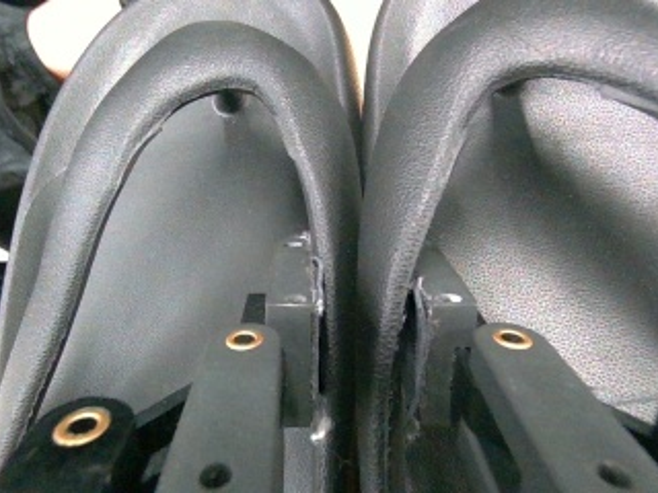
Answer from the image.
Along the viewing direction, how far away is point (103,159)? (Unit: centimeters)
9.3 centimeters.

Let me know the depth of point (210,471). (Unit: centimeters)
Looks like 4.9 centimeters.

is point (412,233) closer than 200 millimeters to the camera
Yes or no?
yes

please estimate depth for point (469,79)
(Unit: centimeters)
I'd estimate 8.0 centimeters.

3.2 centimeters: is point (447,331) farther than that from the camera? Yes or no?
yes

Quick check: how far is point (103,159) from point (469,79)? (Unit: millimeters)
I'd say 75 millimeters.

